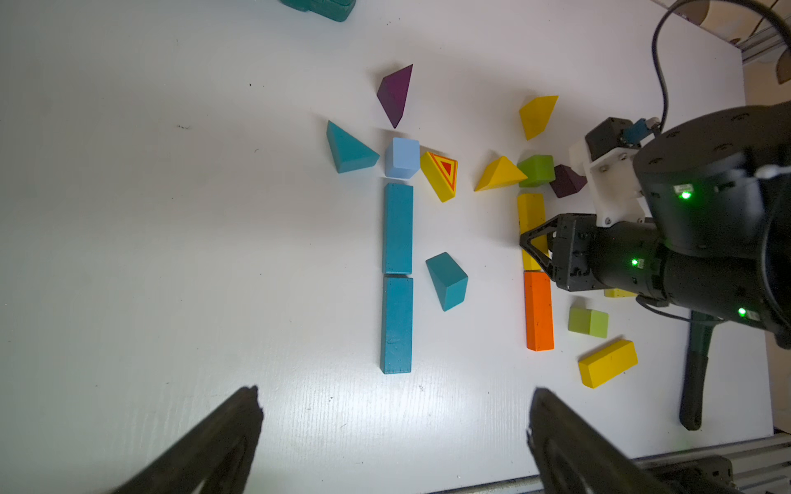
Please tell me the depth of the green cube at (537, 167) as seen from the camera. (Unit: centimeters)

33.6

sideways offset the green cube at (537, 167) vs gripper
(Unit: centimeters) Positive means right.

17.3

